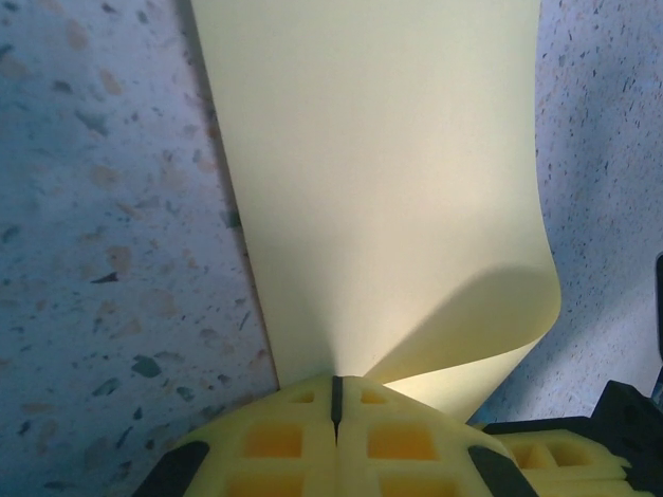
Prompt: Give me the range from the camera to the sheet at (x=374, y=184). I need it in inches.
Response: 3.4 in.

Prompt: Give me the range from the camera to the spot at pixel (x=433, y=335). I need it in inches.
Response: 4.6 in.

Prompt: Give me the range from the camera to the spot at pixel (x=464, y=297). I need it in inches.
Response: 4.8 in.

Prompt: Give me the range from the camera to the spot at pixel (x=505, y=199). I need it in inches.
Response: 4.9 in.

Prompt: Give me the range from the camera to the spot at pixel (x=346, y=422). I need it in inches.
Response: 2.7 in.

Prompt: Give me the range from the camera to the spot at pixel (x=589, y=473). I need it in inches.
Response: 4.5 in.

